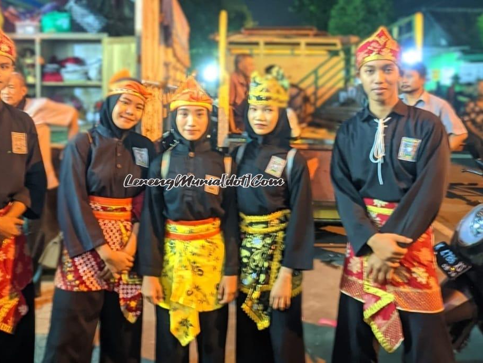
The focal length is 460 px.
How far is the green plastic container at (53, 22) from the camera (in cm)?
503.5
